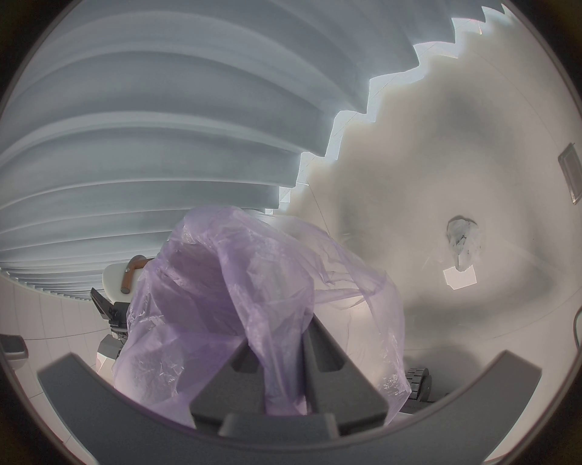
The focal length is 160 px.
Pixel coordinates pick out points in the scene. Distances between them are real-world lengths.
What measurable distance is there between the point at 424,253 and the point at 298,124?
51.4 centimetres

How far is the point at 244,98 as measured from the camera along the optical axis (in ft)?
0.995

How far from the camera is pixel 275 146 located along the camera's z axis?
0.546 m

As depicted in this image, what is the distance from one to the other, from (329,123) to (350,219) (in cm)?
35.0

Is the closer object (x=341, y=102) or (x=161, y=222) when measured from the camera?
(x=341, y=102)

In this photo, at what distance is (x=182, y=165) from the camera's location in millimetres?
394

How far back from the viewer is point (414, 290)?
357 millimetres

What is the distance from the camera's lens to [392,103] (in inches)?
13.28

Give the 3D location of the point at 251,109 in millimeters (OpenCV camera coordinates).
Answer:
(-99, -312, 325)

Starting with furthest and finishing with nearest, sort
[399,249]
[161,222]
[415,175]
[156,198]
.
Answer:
1. [161,222]
2. [156,198]
3. [399,249]
4. [415,175]

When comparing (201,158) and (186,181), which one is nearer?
(201,158)

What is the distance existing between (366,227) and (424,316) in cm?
32.4

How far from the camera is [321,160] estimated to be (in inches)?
23.43

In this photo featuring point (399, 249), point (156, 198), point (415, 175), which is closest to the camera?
point (415, 175)

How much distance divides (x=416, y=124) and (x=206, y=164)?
63.2cm

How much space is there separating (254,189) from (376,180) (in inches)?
20.16

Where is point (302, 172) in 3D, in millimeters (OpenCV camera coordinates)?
(52, -278, 686)

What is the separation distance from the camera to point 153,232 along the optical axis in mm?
632

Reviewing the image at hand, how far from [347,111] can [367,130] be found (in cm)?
10.5

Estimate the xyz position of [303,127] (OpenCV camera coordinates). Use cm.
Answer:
(4.2, -33.0, 43.2)

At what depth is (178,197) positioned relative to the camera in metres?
0.520

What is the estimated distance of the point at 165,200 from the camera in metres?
0.493
